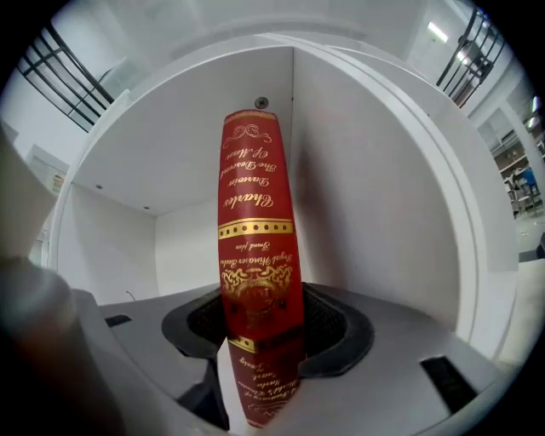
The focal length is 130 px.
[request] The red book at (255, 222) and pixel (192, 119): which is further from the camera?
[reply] pixel (192, 119)
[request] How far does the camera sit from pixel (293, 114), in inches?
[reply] 4.9 in
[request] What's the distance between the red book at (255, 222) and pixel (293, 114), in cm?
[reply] 14.0 cm
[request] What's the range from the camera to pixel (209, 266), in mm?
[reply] 245 mm
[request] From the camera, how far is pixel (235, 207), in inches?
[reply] 2.8 in
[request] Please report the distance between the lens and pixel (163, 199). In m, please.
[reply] 0.230 m
